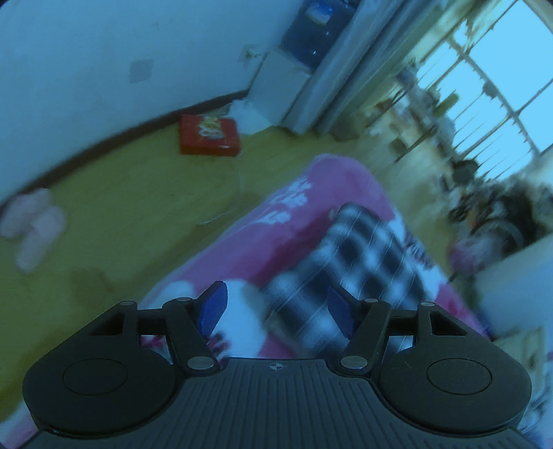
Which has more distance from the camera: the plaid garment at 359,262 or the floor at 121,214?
floor
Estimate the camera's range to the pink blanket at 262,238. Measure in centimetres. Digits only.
35
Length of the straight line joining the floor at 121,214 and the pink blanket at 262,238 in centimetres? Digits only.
60
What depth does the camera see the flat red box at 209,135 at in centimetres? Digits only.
94
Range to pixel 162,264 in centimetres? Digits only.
72
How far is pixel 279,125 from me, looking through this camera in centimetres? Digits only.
122
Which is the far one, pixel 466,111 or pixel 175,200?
pixel 466,111
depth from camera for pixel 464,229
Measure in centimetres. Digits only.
159
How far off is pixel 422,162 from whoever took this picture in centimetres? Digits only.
193
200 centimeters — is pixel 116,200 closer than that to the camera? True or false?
true
